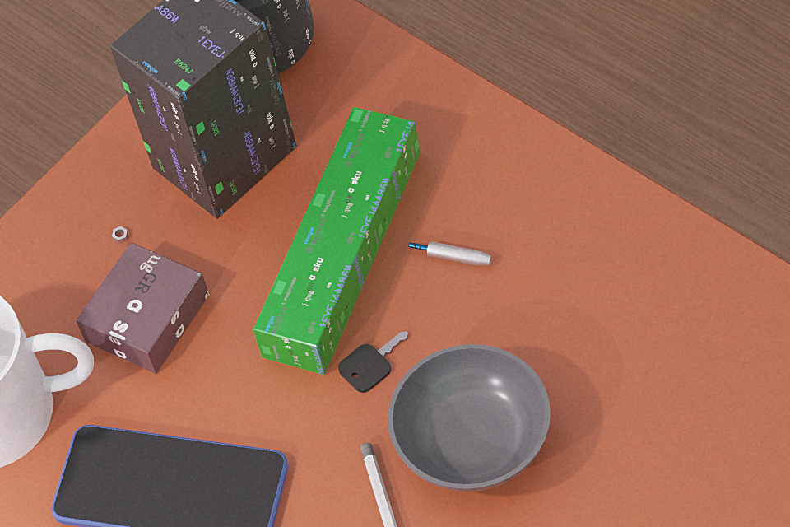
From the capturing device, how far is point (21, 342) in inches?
59.51

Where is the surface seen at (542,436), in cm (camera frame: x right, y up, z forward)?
(9.0, -10.6, 149.6)

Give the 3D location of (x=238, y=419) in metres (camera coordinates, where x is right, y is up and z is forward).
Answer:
(-0.100, -0.099, 1.562)

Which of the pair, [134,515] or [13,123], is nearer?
[134,515]

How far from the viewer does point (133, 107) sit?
1.606 metres

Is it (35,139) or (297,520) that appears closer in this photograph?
(297,520)

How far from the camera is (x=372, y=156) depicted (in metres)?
1.611

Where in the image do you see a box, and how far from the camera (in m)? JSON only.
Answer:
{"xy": [206, 98], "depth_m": 1.548}

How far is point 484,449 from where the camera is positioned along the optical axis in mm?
1526

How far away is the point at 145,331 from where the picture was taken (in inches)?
61.81

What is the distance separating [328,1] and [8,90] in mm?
1127

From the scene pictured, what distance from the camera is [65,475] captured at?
5.069 feet

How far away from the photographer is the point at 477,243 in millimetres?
1611

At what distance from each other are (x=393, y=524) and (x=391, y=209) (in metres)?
0.229

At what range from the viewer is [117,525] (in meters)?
1.523

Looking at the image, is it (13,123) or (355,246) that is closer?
(355,246)

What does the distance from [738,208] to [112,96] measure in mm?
716

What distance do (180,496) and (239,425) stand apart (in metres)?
0.063
